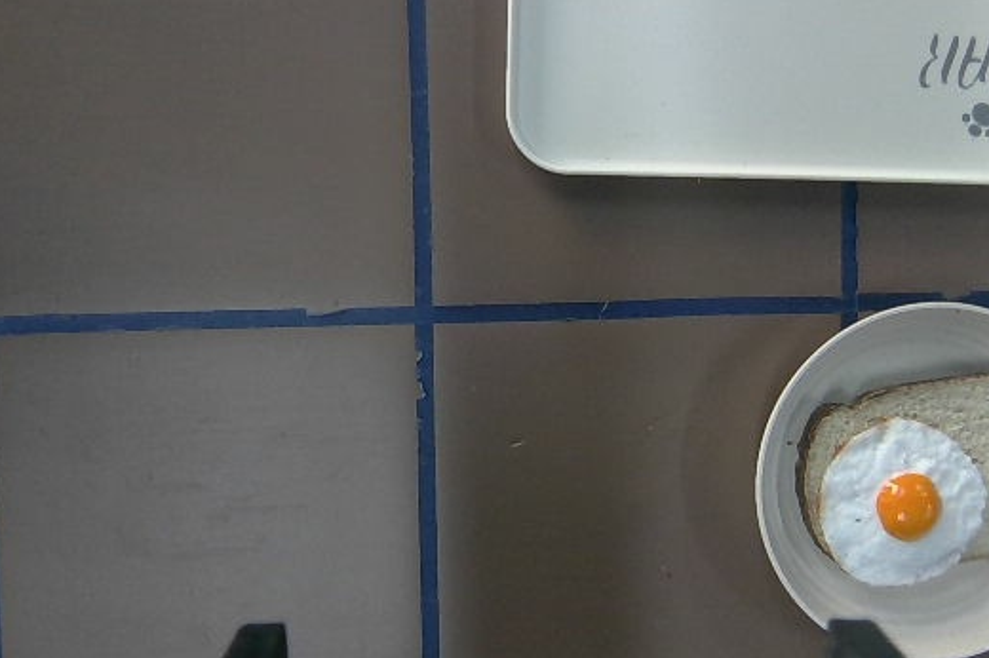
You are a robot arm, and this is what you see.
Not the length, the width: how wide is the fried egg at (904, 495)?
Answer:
8.7 cm
